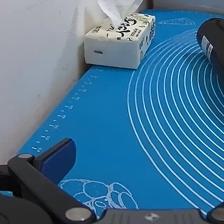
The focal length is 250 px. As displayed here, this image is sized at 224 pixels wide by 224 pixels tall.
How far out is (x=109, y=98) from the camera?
333mm

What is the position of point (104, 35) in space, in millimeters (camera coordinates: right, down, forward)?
(-13, -117, 370)

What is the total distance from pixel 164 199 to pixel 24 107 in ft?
0.643

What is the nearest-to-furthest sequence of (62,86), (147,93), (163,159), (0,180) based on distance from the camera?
(0,180) → (163,159) → (147,93) → (62,86)

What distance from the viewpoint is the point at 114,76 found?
37.7cm

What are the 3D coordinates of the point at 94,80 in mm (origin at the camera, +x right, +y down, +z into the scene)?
(-26, -46, 370)

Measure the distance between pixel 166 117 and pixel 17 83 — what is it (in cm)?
18.1

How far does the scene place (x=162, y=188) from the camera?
21.6 cm

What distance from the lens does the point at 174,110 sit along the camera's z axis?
300 millimetres

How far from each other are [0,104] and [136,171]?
0.530 feet

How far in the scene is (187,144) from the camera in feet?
0.830

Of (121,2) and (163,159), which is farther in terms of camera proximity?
(121,2)

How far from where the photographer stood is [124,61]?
0.380m

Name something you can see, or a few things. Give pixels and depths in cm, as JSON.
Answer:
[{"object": "tissue box", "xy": [117, 41], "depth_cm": 36.4}]

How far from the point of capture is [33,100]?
313mm

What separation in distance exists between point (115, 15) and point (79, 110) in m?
0.176

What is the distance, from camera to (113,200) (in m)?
0.212

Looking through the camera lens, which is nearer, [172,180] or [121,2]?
[172,180]
